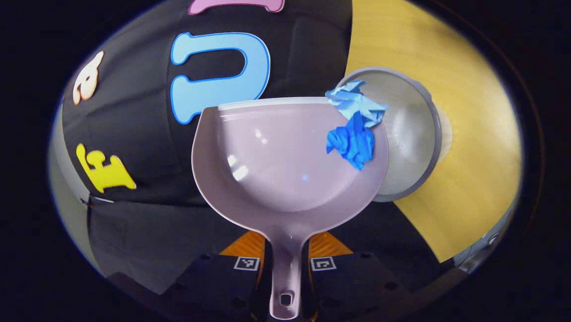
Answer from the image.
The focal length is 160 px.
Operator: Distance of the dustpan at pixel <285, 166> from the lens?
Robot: The dustpan at pixel <285, 166> sits about 16 centimetres away.
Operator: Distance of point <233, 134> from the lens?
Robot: Point <233, 134> sits about 16 centimetres away.
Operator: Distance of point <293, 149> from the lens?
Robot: Point <293, 149> sits about 16 centimetres away.
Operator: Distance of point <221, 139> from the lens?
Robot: Point <221, 139> sits about 17 centimetres away.
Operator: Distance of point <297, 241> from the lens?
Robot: Point <297, 241> sits about 11 centimetres away.
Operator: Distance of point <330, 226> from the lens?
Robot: Point <330, 226> sits about 11 centimetres away.
